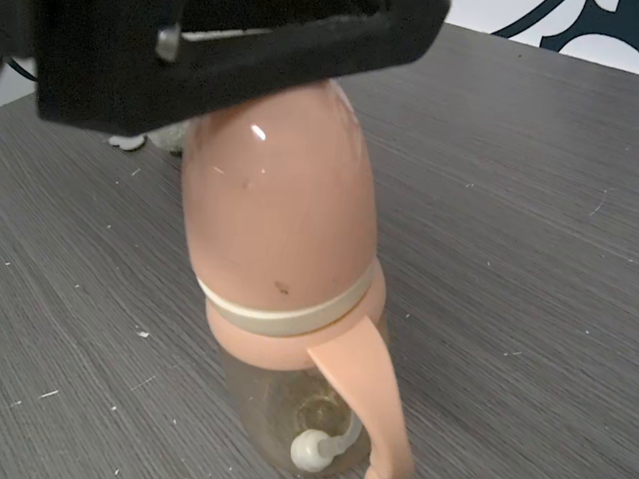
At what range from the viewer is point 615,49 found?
477mm

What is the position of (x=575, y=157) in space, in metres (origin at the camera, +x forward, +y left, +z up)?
(0.360, -0.189, 0.054)

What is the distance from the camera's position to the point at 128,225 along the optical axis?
0.37m

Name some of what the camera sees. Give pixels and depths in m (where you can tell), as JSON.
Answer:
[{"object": "cream collar", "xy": [286, 318], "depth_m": 0.132}, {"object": "peach handle ring", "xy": [368, 391]}]

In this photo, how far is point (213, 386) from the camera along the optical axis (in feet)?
0.82

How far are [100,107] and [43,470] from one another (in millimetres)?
207

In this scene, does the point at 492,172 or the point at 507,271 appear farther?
the point at 492,172

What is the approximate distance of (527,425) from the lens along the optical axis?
8.35 inches

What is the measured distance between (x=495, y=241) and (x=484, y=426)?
126 mm

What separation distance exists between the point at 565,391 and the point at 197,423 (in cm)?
18.2

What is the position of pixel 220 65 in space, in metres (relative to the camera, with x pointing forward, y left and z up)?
(0.106, 0.021, 0.033)

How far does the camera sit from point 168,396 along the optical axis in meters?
0.25

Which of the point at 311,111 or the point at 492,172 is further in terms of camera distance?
the point at 492,172

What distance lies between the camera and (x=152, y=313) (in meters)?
0.30

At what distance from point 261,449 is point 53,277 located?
0.695 ft

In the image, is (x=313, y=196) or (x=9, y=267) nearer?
(x=313, y=196)

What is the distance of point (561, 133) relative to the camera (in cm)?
38.5

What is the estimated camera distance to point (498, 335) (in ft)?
0.82
